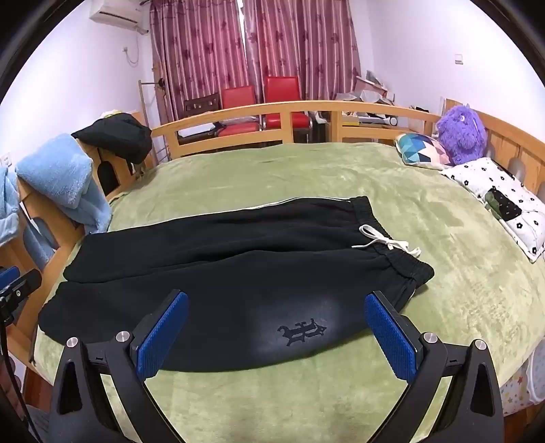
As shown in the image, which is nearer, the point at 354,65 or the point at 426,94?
the point at 426,94

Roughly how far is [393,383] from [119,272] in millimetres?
602

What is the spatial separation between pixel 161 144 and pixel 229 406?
2.701 m

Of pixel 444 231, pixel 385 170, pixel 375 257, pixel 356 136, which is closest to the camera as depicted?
pixel 375 257

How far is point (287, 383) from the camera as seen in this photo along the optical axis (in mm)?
240

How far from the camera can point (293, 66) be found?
177.9 cm

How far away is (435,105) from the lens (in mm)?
1041

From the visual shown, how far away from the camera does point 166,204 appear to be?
0.713 metres

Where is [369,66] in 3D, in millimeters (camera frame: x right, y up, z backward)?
(1102, 1991, -1760)

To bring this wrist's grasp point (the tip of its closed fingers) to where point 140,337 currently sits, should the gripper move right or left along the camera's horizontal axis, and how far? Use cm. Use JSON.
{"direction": "left", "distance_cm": 5.5}

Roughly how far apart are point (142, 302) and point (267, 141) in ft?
3.277

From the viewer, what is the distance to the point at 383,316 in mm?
77

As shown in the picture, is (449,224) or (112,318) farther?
(449,224)

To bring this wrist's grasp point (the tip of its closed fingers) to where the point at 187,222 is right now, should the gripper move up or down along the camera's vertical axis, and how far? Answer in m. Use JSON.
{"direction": "up", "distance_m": 0.063}

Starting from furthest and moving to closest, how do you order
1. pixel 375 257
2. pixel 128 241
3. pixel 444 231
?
pixel 128 241
pixel 444 231
pixel 375 257

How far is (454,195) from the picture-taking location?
23.82 inches

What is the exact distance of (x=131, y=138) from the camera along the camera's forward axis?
2.290 ft

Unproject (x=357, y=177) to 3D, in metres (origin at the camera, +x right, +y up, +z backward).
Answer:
(0.302, 0.205, -0.736)

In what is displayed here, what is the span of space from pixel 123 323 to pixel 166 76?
105.10 inches

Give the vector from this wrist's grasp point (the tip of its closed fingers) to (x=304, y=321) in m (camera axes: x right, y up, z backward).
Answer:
(0.042, -0.109, -0.190)

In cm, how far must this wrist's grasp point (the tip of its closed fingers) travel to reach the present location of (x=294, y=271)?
24.8

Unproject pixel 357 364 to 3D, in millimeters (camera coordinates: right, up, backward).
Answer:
(119, -198, -253)

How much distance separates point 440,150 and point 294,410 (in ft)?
4.039

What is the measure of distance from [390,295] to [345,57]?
102.95 inches

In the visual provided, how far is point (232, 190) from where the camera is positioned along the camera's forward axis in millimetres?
734

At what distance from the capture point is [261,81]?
6.095ft

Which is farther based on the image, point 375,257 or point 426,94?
point 426,94
